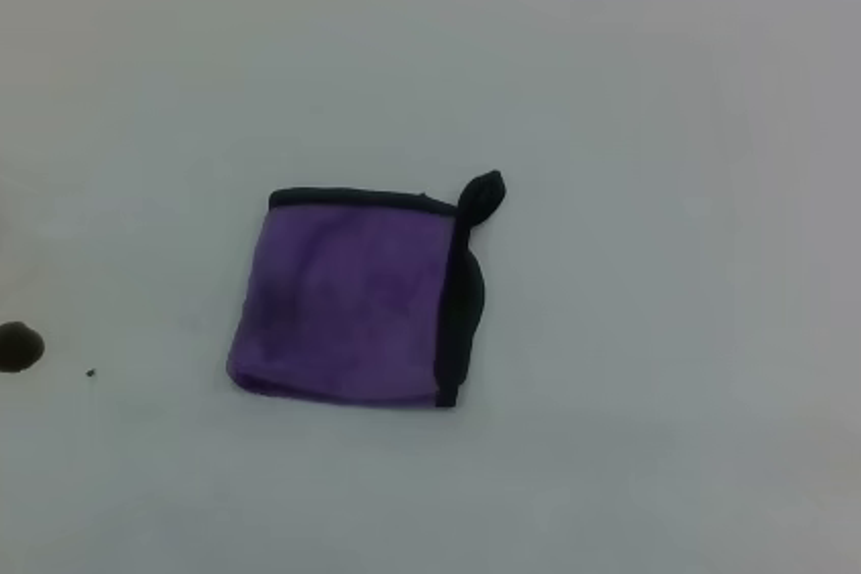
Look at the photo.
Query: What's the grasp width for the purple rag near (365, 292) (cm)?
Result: Looks like 11.4 centimeters.
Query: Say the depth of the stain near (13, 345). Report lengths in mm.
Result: The stain near (13, 345) sits about 605 millimeters away.
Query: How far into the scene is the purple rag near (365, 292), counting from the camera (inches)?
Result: About 23.4 inches.
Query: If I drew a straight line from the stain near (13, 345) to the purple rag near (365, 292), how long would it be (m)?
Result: Roughly 0.173 meters in a straight line.
